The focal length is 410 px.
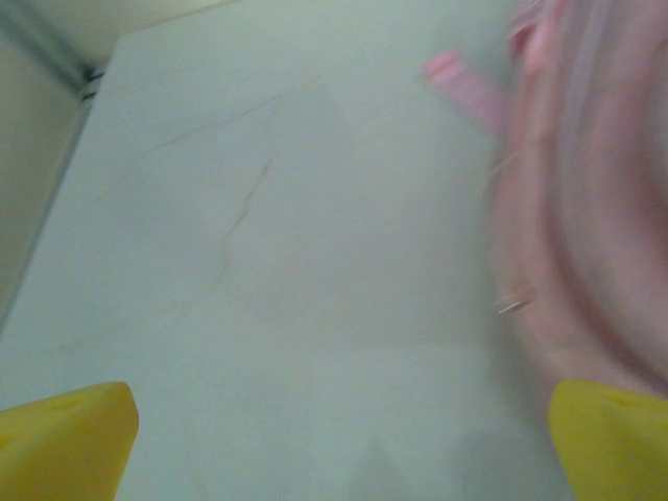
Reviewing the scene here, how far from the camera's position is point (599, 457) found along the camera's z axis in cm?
7.7

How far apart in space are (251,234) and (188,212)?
2.42 inches

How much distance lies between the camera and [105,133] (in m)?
0.382

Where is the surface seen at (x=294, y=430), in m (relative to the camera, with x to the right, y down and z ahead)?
(-0.021, 0.094, 0.212)

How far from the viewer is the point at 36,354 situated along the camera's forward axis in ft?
0.949

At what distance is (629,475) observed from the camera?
70 millimetres

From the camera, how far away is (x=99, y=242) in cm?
32.0

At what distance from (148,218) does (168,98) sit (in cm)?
13.0

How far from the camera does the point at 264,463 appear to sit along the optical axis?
0.687ft

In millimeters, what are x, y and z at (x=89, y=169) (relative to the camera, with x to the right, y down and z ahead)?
(-220, -72, 366)

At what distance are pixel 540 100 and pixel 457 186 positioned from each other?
7.7cm

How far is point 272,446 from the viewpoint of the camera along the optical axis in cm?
21.2

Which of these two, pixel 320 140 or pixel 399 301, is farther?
pixel 320 140

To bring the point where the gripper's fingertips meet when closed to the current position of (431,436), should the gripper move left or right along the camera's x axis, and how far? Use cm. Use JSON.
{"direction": "right", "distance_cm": 4.4}

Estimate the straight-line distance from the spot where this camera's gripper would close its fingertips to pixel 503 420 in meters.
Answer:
0.127

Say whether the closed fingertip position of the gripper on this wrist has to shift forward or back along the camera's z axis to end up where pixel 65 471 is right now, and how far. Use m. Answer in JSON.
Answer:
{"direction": "back", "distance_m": 0.021}

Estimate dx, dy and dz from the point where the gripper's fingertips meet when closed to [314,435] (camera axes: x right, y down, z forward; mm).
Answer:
(-12, 60, 115)

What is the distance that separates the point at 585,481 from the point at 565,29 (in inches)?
6.86

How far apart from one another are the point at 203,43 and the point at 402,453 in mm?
393

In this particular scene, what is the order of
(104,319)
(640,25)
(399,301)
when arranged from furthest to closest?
1. (104,319)
2. (399,301)
3. (640,25)

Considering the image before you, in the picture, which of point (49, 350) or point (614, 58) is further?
point (49, 350)

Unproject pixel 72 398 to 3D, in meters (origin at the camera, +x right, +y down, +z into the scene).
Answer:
(-0.054, 0.030, 0.083)

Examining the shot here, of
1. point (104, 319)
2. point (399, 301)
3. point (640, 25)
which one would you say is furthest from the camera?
point (104, 319)

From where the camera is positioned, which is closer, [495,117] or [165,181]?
[495,117]

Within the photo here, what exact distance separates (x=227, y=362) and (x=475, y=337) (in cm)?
14.1

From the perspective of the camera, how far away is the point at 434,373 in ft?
0.669

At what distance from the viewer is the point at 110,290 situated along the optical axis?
294mm
